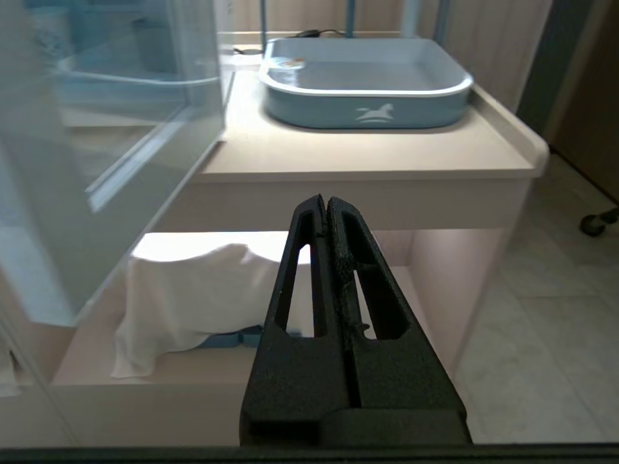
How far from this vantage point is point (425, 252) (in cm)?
97.6

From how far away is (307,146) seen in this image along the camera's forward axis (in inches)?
23.55

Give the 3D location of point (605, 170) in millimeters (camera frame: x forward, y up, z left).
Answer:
(2178, 312, -1499)

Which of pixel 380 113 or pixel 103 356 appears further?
pixel 103 356

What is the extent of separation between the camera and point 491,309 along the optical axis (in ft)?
5.073

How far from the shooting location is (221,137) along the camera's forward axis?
1.999 ft

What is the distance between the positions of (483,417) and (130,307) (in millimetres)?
1046

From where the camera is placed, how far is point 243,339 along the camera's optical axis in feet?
2.958

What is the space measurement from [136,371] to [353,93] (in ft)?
2.265

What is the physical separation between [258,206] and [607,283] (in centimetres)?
168.6

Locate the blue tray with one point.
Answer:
[363, 84]

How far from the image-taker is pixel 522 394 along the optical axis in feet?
4.305

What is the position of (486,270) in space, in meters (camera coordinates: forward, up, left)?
(0.683, -0.062, -0.283)

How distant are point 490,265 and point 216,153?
45.6cm

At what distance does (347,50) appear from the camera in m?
0.895

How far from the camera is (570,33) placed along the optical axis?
7.077 feet

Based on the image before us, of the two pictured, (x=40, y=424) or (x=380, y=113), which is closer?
(x=380, y=113)

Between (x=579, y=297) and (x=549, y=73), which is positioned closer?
(x=579, y=297)
